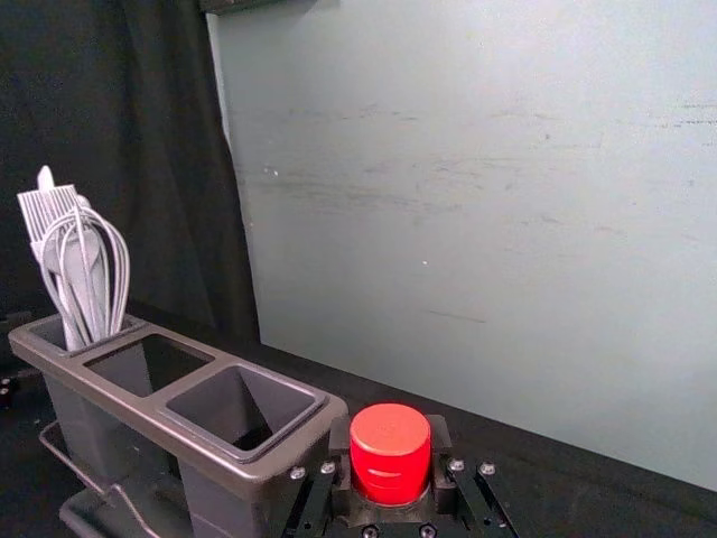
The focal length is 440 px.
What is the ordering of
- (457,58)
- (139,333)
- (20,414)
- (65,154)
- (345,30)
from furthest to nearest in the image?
(65,154) > (345,30) > (457,58) > (20,414) > (139,333)

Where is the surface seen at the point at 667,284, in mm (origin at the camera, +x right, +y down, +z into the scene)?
(406, 19, 574)

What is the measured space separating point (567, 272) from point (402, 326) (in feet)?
1.024

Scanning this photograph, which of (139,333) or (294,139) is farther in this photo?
(294,139)

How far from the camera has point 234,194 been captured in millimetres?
928

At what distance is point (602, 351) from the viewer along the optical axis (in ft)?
2.137

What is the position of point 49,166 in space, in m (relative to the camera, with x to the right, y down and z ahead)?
(-0.521, -0.175, 0.738)

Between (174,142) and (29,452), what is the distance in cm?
59.5

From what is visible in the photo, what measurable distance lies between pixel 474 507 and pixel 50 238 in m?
0.274

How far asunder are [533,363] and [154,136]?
785 mm

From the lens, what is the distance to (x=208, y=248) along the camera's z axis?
3.103 ft

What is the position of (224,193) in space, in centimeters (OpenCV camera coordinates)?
(-27.5, -15.8, 91.0)

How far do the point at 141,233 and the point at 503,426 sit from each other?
29.31 inches

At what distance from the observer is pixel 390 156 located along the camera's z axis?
0.723m

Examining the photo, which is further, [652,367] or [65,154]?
[65,154]

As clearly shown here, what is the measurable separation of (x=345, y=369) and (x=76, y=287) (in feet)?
2.393

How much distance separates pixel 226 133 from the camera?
0.897m

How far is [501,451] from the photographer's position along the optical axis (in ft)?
1.290

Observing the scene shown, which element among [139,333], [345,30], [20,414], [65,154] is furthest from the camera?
[65,154]

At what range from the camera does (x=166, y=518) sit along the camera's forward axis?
1.068 feet

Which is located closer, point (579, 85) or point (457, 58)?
point (579, 85)

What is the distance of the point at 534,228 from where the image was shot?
0.641m

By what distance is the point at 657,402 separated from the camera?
24.99 inches
